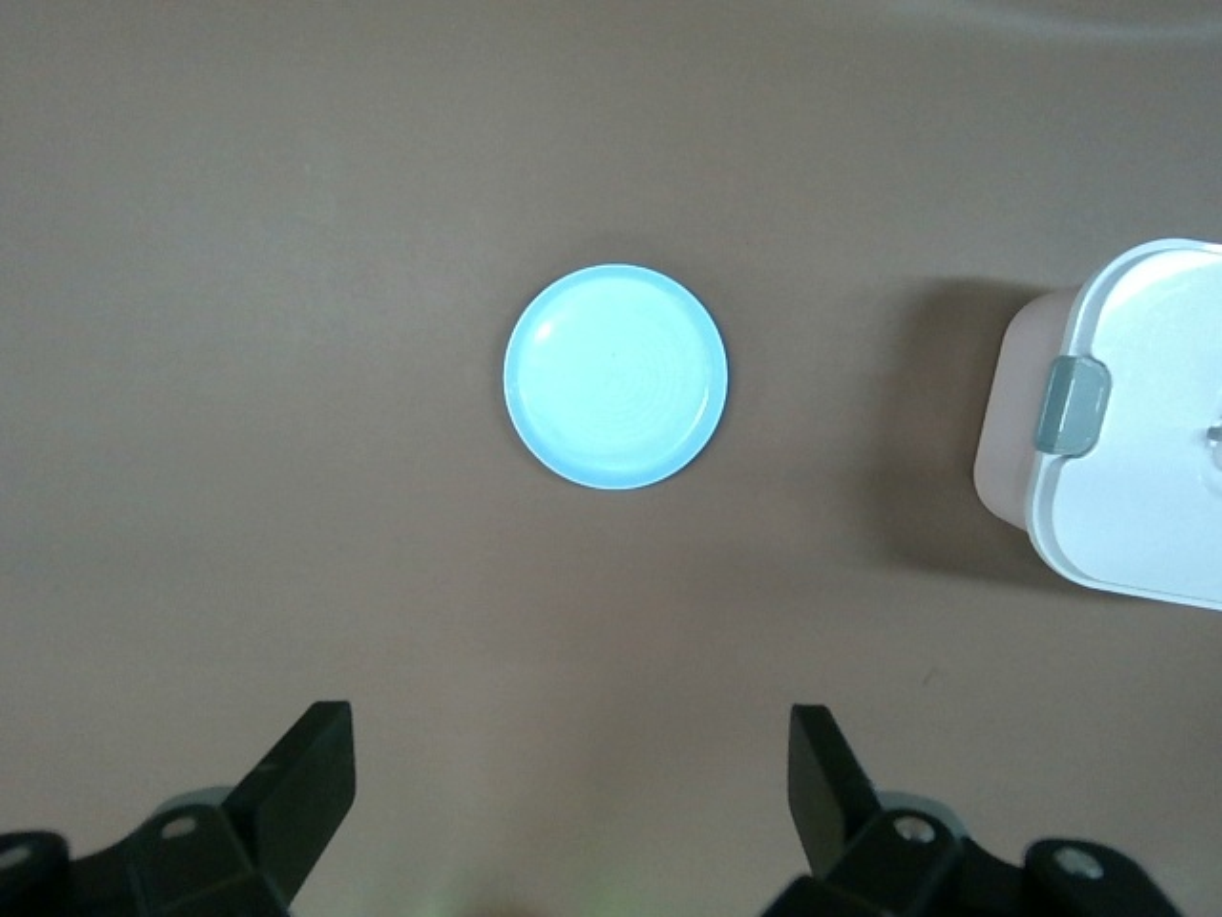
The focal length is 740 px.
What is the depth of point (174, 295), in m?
0.617
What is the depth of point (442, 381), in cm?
63.0
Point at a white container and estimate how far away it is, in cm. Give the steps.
Pixel: (1100, 440)
Endpoints: (1097, 276), (1097, 587)
Size in pixels = 587 − 276 = 311 px
Physical size ≈ 21.0 cm
Depth = focal length × physical size ÷ size in pixels = 740 × 21.0 ÷ 311 = 50.0 cm
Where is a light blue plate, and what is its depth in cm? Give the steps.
Pixel: (617, 373)
Endpoints: (615, 266), (615, 488)
Size in pixels = 488 − 266 = 222 px
Physical size ≈ 18.4 cm
Depth = focal length × physical size ÷ size in pixels = 740 × 18.4 ÷ 222 = 61.3 cm
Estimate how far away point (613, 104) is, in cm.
60.1
